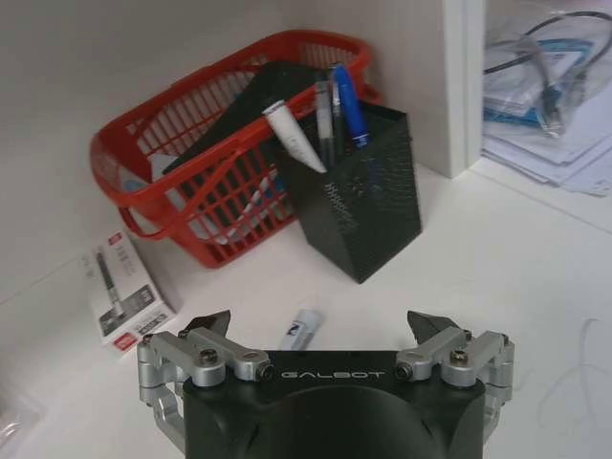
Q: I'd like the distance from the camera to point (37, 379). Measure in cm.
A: 32.3
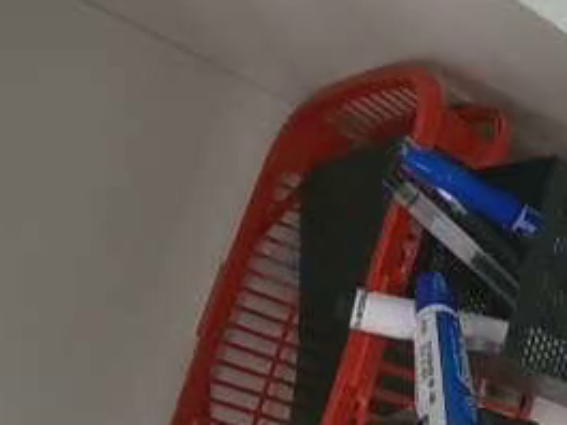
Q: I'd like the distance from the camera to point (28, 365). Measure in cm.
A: 46.0
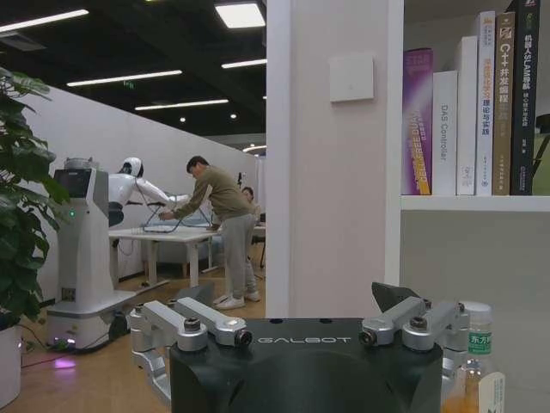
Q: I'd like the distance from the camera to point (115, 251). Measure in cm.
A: 335.1
